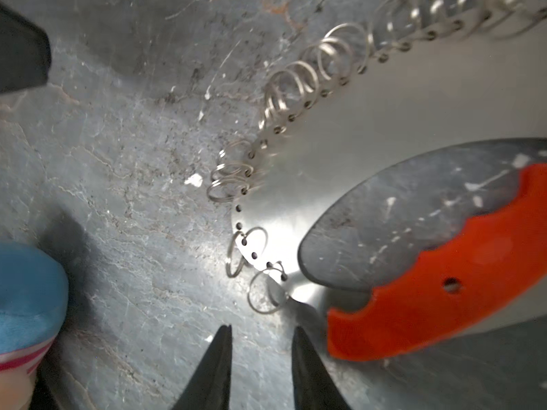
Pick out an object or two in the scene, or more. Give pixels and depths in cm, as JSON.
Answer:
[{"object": "striped-cap doll", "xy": [1, 301], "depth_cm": 12.3}]

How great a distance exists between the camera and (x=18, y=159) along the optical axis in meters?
0.201

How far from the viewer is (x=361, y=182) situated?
114mm

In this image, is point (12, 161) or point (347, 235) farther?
point (12, 161)

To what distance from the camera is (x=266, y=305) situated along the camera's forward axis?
0.413ft

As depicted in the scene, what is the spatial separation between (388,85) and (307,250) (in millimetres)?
85

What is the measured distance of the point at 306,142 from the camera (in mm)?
123

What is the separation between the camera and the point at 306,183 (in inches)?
4.80

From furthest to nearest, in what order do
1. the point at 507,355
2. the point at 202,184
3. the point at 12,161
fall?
1. the point at 12,161
2. the point at 202,184
3. the point at 507,355

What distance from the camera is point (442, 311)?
9.6cm

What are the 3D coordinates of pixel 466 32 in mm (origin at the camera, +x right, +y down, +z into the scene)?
(83, -70, 104)

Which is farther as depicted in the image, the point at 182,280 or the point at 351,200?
the point at 182,280

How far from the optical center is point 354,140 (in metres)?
0.116

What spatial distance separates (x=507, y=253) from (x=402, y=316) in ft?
0.145

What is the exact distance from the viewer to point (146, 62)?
15.9 centimetres

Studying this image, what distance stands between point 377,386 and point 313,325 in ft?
0.120

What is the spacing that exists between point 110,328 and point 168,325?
2.07 inches

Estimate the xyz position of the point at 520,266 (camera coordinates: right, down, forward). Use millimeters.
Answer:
(90, 21, 90)
